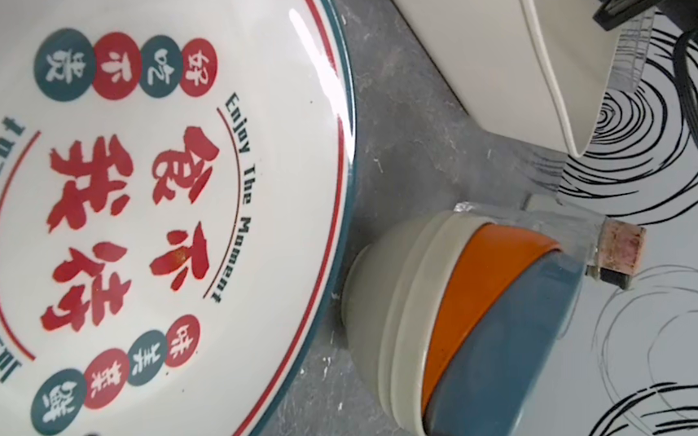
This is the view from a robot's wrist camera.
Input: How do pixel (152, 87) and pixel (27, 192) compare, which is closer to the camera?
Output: Pixel (27, 192).
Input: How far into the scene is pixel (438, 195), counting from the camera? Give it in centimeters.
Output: Approximately 41.7 cm.
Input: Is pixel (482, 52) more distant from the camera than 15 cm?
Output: Yes.
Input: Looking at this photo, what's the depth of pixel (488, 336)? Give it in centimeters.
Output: Approximately 25.8 cm.
